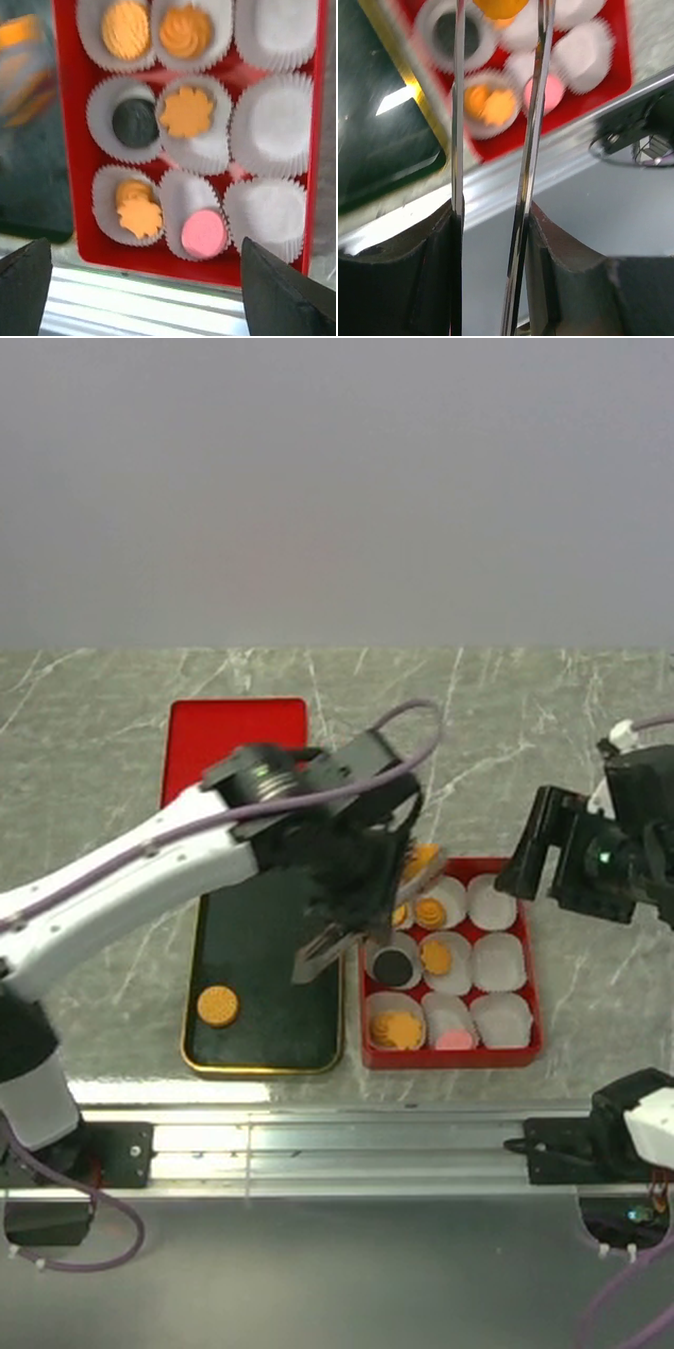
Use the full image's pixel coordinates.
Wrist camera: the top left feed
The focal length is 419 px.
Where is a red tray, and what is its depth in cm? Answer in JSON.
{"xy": [65, 105], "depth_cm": 35.0}
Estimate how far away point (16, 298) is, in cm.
11.4
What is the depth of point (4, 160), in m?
0.47
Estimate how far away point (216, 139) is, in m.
0.36
